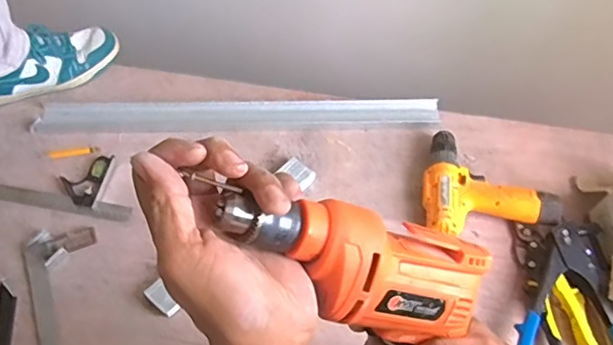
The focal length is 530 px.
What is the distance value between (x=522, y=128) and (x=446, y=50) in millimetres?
319

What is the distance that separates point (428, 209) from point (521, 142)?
23.7cm

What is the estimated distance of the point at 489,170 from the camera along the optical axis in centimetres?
91.7

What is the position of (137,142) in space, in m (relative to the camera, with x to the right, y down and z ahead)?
(-0.286, -0.051, 0.904)

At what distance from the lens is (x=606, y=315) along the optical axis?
0.741 meters

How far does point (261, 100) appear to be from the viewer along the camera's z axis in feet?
3.143

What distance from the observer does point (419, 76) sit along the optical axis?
1267 millimetres

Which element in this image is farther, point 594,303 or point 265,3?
point 265,3

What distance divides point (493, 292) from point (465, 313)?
0.451 m

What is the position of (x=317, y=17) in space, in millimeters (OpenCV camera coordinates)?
(24, -339, 1167)

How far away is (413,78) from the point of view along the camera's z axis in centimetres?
126.9

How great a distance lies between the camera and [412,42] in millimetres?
1173

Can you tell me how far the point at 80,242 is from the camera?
80.7 cm

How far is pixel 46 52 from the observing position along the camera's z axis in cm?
91.4

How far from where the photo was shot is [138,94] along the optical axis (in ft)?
3.121

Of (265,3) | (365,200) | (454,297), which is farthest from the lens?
(265,3)

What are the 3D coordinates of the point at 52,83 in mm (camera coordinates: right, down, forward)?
(-439, -155, 925)

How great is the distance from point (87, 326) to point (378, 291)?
0.562 metres

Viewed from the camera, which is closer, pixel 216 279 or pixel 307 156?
pixel 216 279

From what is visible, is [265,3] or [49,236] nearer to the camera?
[49,236]

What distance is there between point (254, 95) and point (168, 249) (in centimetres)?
69.8

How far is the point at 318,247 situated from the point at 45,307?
0.590 meters

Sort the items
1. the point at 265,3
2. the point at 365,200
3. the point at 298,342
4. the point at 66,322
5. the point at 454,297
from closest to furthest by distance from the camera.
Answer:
the point at 298,342, the point at 454,297, the point at 66,322, the point at 365,200, the point at 265,3
